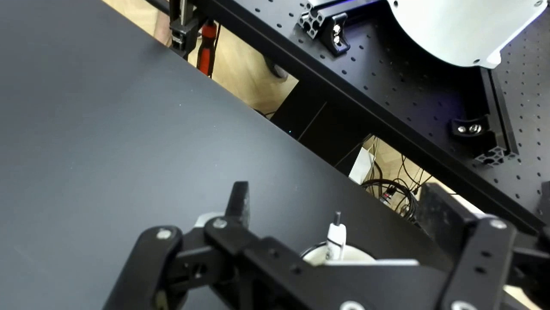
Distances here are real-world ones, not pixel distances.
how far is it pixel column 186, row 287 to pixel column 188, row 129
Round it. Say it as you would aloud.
Twenty-four centimetres
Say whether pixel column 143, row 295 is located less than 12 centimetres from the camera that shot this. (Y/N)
Y
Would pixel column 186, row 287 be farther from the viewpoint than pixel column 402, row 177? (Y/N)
N
